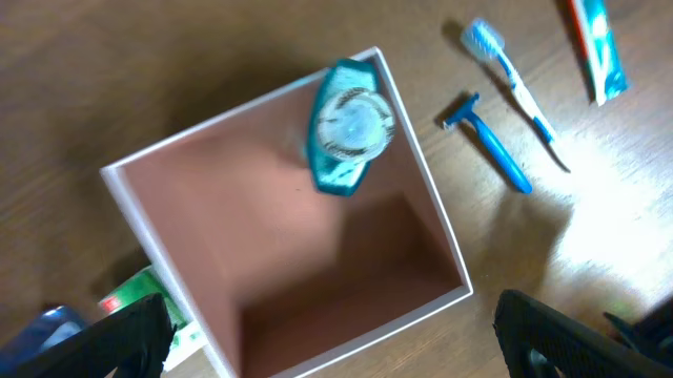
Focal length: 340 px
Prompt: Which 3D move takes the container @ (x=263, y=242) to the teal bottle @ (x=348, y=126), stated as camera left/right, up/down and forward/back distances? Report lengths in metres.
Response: 0.076 meters to the right / 0.076 meters up / 0.182 meters back

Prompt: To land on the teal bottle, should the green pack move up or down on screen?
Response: up

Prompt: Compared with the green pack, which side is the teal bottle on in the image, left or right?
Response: right

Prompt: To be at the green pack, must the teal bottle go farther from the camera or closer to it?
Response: farther

